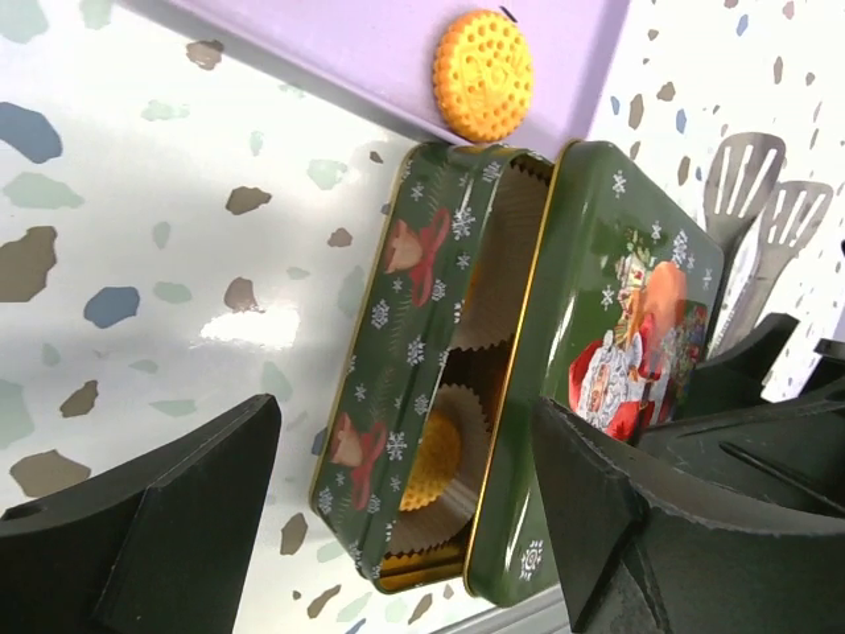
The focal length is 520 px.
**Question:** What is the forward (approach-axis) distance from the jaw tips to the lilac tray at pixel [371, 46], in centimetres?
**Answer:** 11.2 cm.

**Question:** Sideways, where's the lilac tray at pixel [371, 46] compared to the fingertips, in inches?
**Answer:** Left: 0.5 in.

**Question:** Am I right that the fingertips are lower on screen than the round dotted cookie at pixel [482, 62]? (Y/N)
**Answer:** Y.

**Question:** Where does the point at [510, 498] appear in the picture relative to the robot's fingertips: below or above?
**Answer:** Below.

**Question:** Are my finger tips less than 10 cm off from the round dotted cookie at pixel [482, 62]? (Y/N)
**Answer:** N.

